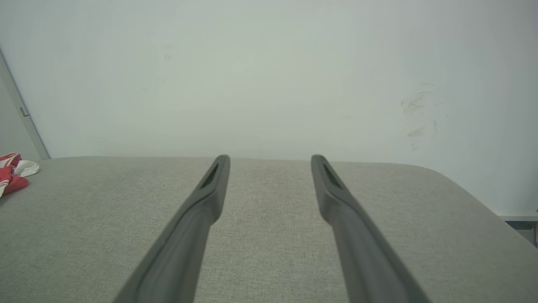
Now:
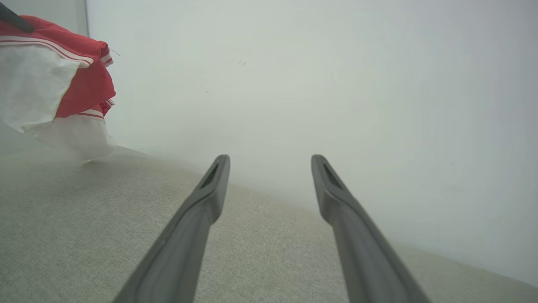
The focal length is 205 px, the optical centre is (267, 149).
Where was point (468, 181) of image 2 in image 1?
[353, 109]
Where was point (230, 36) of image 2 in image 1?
[148, 33]
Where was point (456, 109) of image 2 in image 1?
[332, 60]
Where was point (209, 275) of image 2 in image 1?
[180, 203]
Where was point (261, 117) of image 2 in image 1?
[196, 98]
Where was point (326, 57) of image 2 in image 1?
[233, 38]
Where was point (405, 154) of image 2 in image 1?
[309, 101]
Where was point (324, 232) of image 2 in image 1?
[257, 166]
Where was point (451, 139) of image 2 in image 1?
[335, 82]
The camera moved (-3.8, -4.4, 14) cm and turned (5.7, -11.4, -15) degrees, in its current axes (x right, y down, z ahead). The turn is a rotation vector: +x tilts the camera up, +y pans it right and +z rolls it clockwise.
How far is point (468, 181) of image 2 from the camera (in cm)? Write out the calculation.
Same point in image 1: (353, 109)
Lens distortion: too large to triangulate
Estimated depth ≈ 41.5 cm
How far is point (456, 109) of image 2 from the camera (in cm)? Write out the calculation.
Same point in image 1: (332, 60)
Lens distortion: too large to triangulate
Estimated depth ≈ 39.8 cm
